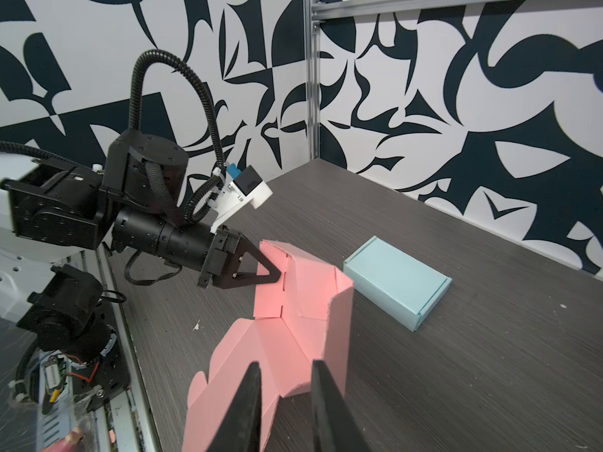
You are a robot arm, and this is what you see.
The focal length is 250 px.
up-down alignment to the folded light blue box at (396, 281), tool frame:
Down 19 cm
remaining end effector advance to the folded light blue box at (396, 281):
29 cm
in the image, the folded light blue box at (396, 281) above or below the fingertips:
Above
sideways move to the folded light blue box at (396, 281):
Right 19 cm
